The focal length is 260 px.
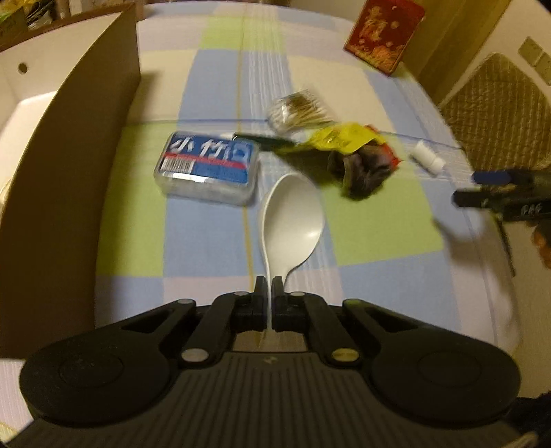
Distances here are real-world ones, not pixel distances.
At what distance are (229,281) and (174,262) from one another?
46 mm

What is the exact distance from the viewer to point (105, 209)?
0.196 meters

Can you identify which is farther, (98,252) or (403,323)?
(98,252)

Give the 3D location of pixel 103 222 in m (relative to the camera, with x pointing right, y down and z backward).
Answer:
(-0.148, 0.002, -0.190)

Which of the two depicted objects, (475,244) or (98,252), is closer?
(98,252)

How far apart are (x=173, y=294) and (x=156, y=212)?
7.2 cm

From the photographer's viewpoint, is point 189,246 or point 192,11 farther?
point 192,11

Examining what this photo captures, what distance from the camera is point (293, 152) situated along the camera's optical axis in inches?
10.22

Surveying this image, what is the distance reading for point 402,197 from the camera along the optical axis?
268 mm

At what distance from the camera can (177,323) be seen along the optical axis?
0.075m

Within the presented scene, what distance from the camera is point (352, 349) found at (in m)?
0.062

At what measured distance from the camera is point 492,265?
0.258m

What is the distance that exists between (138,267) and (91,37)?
290mm

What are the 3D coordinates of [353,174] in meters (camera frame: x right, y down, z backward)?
(0.072, -0.041, -0.222)

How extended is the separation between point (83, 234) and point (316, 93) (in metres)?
0.319

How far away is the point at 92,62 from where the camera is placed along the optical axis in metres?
0.135

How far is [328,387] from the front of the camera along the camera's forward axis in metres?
0.049

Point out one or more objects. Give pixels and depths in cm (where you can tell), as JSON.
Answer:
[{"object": "cardboard box", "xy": [69, 165], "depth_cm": 13.2}, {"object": "white spoon", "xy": [293, 224]}]
